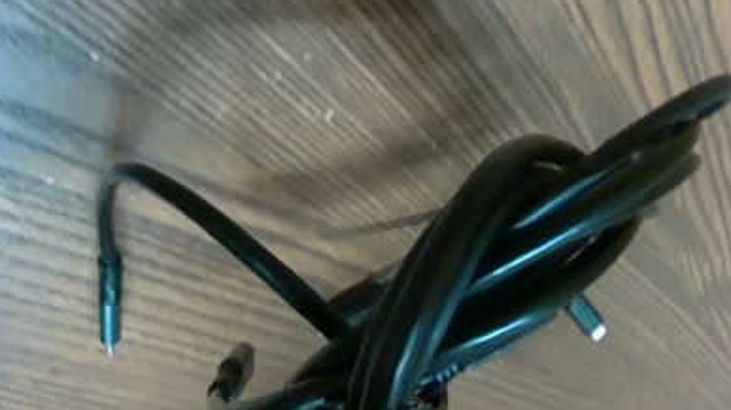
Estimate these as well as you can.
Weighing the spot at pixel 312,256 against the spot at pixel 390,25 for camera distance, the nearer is the spot at pixel 390,25.
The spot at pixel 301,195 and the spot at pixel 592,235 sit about 12.0 centimeters from each other.
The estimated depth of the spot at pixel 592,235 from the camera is 10.9 centimeters.
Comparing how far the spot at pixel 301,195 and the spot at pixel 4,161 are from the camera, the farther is the spot at pixel 301,195.
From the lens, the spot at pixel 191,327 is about 23.3 centimeters away.
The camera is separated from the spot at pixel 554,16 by 19.9 centimeters.
